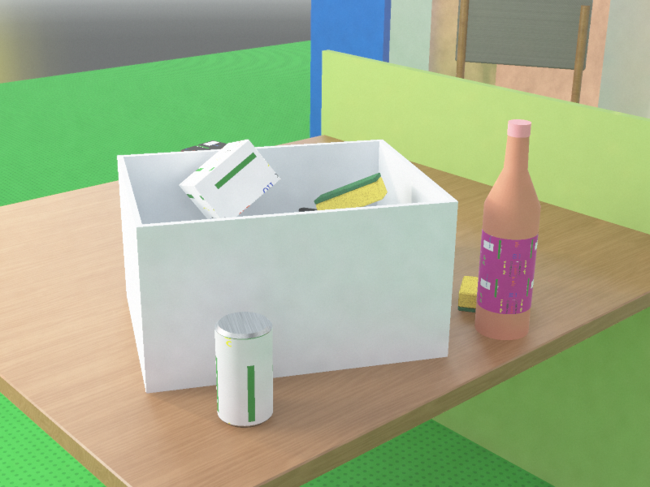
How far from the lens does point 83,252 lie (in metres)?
1.626

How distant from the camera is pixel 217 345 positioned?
110.6cm

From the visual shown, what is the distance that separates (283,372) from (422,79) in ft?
3.299

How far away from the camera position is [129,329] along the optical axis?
1.362 metres

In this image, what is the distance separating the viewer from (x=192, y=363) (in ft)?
3.946

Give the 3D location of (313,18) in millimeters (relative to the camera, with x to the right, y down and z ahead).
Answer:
(-45, -869, 3739)

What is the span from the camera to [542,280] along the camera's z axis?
60.76 inches

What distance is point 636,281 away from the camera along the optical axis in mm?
1545

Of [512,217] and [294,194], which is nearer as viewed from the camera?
[512,217]

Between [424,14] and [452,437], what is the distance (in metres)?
3.681

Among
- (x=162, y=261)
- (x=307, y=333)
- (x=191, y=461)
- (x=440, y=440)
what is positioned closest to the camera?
(x=191, y=461)

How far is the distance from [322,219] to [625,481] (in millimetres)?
1071

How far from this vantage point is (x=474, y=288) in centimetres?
143.6

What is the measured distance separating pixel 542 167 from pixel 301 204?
617 mm

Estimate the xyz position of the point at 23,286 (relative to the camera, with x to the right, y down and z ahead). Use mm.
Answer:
(-465, 67, 1493)

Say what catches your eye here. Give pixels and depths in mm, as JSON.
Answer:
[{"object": "can", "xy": [244, 368], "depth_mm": 1098}, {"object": "box", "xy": [230, 181], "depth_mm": 1262}]

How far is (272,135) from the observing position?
15.253 feet
